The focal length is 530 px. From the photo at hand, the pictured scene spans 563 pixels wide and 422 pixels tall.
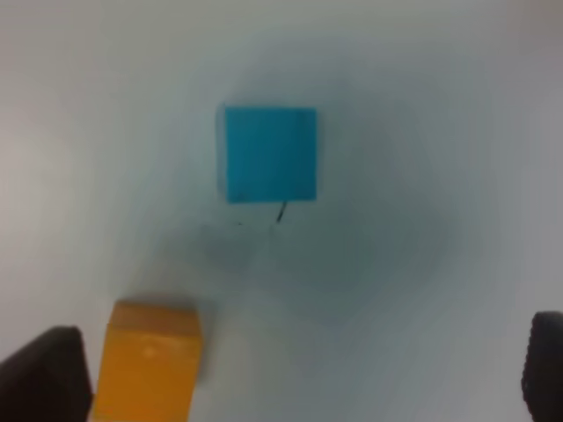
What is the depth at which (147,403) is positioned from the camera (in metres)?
0.227

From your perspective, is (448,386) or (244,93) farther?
(448,386)

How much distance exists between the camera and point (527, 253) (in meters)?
0.304

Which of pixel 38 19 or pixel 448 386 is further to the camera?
pixel 448 386

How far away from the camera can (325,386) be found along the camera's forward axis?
0.285 metres

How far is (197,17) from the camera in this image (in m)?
0.251

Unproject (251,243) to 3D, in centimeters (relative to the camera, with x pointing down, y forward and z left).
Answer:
(1.5, 26.8, 1.4)

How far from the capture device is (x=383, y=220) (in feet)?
0.928

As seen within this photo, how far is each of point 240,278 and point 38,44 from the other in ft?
0.466

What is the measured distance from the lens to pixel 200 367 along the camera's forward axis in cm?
26.9

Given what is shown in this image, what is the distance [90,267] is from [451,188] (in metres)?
0.191

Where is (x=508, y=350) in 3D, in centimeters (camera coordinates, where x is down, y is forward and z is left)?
(7.8, 30.8, -13.1)

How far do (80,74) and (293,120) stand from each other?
10.0cm

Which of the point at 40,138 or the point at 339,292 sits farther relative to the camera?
the point at 339,292

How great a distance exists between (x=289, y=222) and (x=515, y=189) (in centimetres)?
13.0

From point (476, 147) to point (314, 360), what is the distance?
0.145 meters

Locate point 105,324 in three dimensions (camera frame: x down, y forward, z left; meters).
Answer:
(0.053, 0.256, 0.083)

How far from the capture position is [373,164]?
0.914ft

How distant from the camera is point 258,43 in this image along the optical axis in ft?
0.849

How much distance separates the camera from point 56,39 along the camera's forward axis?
0.782ft

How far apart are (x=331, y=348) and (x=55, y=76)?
19.0 cm
